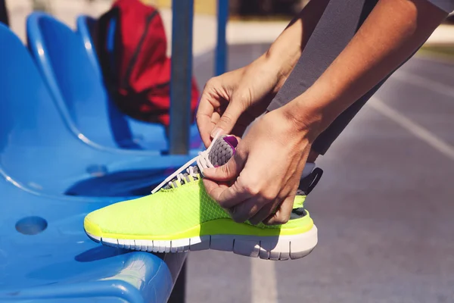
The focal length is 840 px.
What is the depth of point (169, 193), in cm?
98.8
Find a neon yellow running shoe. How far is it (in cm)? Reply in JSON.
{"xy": [202, 217], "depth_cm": 96.6}
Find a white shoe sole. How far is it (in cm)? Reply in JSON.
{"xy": [228, 245], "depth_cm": 97.8}
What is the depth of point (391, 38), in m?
0.829
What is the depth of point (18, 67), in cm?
131.6
